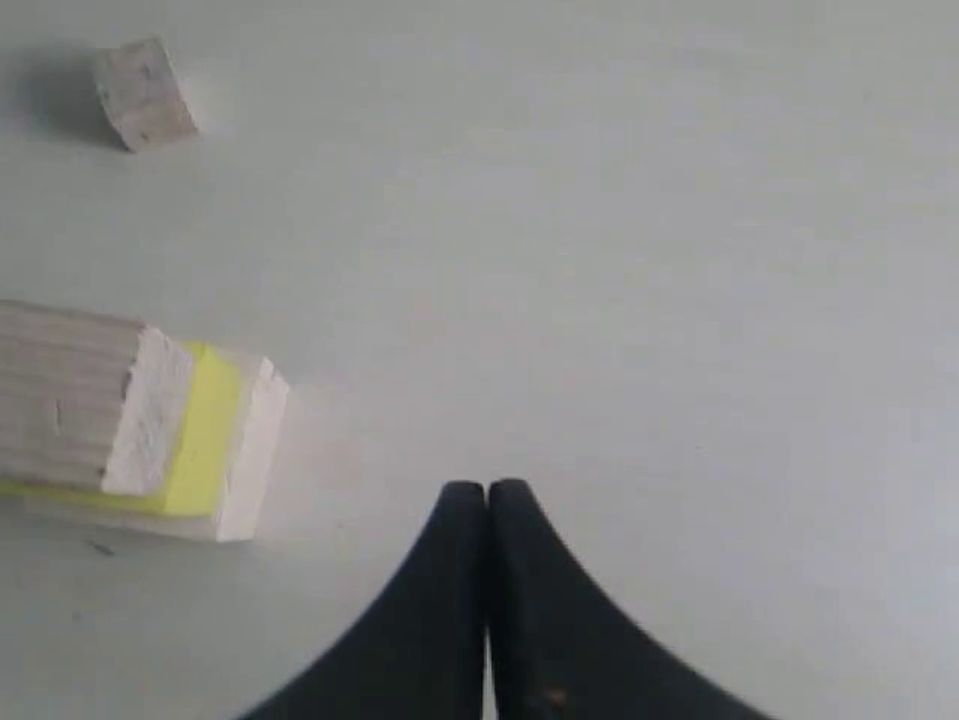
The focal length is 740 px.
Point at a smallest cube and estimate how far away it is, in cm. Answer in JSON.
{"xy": [144, 105], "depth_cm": 38.4}
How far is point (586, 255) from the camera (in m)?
0.43
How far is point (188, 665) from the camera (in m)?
0.36
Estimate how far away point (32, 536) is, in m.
0.36
